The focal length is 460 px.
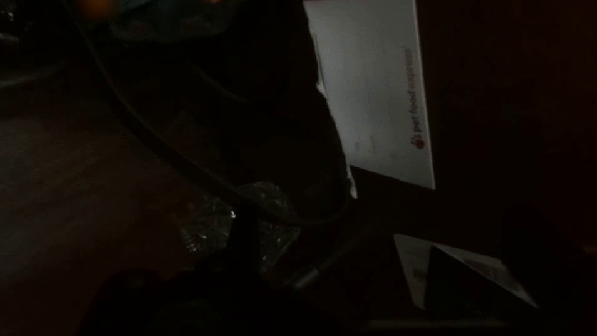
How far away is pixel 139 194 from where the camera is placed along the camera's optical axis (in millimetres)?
336

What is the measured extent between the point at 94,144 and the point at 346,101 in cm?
18.5

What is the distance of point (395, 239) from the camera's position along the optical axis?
0.261 metres

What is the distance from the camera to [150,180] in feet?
1.114

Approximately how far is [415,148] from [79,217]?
233 mm

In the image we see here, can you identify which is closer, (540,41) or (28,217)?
(540,41)

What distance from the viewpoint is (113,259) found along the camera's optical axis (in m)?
0.331

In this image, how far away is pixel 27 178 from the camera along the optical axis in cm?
29.6

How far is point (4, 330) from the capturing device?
299 millimetres

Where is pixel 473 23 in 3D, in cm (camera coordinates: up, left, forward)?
(5.3, -6.4, 16.8)

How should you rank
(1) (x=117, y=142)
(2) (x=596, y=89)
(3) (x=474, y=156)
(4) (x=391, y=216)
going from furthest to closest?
(1) (x=117, y=142), (4) (x=391, y=216), (3) (x=474, y=156), (2) (x=596, y=89)

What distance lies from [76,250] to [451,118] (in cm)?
26.3

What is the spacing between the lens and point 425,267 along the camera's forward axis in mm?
251

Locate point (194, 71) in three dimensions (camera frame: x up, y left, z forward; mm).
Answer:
(51, 55, 244)

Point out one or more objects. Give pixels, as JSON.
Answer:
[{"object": "thin dark cable", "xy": [176, 162]}]

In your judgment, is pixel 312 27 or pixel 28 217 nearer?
pixel 312 27

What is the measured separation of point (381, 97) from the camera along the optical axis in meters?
0.217

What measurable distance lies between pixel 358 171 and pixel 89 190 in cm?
18.9
